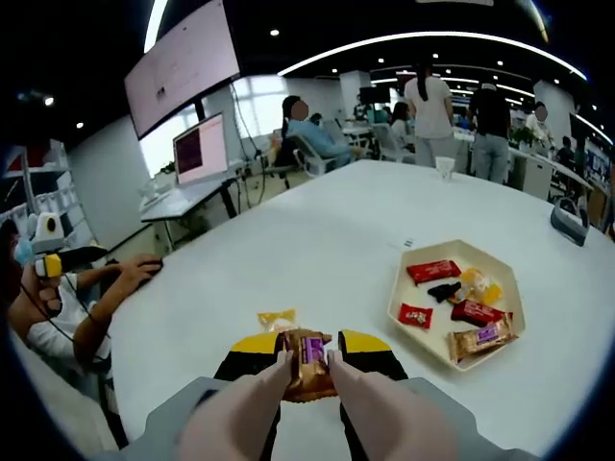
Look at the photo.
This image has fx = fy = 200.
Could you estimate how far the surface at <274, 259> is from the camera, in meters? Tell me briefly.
The depth of the surface at <274, 259> is 0.39 m.
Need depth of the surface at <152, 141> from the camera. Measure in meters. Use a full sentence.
Relative to the camera, the surface at <152, 141> sits at a depth of 2.82 m.
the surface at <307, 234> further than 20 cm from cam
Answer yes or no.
yes
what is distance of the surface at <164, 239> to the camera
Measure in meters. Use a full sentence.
Along the camera's viewing axis, the surface at <164, 239> is 2.37 m out.
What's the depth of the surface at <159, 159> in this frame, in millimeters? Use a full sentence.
The camera is separated from the surface at <159, 159> by 3050 mm.
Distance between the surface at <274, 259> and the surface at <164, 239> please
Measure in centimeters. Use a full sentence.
In the real scene, the surface at <274, 259> and the surface at <164, 239> are separated by 283 cm, point to point.
